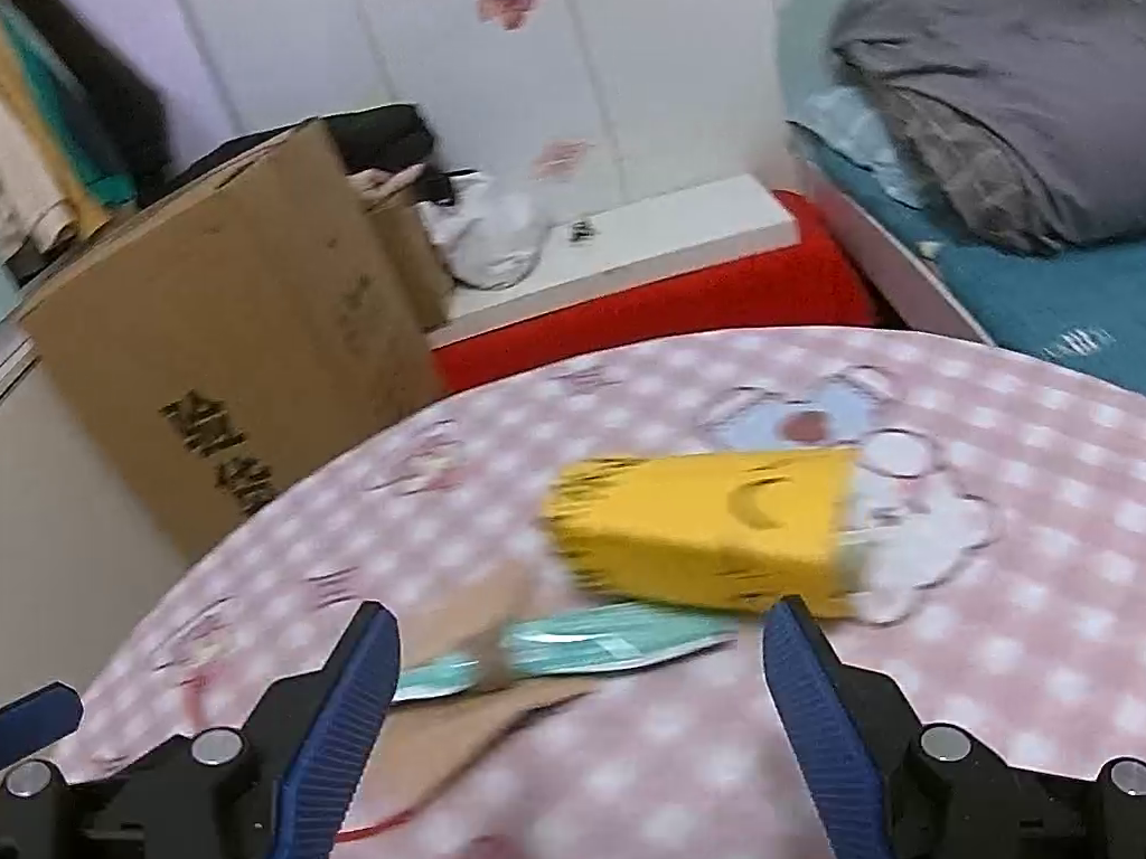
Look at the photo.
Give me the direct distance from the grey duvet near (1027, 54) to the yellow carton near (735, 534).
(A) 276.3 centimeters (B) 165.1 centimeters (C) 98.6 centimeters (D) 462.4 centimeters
(C)
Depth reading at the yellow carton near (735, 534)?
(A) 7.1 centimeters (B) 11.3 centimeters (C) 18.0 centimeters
(C)
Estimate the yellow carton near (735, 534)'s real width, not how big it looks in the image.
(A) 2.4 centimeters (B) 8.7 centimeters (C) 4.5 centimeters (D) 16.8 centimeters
(C)
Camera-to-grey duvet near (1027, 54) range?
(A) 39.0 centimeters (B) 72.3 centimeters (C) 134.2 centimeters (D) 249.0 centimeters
(B)
